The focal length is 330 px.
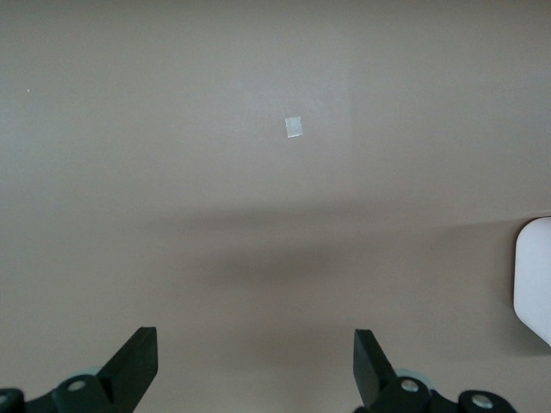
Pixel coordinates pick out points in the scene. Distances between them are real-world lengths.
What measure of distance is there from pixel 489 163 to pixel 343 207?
24.3 centimetres

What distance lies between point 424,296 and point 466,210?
0.162 metres

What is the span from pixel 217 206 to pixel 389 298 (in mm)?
335

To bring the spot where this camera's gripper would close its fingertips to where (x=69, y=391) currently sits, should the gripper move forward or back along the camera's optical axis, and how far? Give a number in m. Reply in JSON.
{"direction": "back", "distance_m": 0.063}

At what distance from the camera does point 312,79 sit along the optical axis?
1.664 feet

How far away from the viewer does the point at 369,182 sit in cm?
53.9

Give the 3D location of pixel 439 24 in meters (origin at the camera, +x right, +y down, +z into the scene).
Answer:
(0.240, -0.277, 0.492)

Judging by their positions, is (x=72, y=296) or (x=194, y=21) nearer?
(x=194, y=21)

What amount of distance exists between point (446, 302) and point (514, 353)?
0.545ft

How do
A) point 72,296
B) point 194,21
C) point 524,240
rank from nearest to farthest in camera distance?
point 194,21
point 524,240
point 72,296

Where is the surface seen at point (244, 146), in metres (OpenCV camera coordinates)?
(-0.052, -0.100, 0.527)

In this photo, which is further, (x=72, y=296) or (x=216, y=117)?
(x=72, y=296)

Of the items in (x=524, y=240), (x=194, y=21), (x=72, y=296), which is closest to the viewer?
(x=194, y=21)

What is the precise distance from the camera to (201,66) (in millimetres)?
504

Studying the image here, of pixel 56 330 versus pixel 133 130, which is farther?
pixel 56 330

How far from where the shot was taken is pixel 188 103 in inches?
20.27

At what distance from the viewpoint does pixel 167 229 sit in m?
0.554

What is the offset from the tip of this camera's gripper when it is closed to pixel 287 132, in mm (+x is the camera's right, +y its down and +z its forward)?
(26, -183, 359)

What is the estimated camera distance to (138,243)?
1.835 feet

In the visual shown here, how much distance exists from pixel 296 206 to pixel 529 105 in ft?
1.294

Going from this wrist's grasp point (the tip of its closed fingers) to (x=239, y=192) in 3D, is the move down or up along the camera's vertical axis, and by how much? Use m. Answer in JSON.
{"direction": "up", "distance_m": 0.091}

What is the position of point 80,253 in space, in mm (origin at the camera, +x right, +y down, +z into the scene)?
(-336, 73, 563)

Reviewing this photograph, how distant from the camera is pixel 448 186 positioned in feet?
1.770

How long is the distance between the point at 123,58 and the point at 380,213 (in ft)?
1.537

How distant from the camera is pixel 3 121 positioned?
520 mm

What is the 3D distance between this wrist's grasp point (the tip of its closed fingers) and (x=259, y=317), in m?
0.439

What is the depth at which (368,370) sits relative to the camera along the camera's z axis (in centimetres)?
12.3
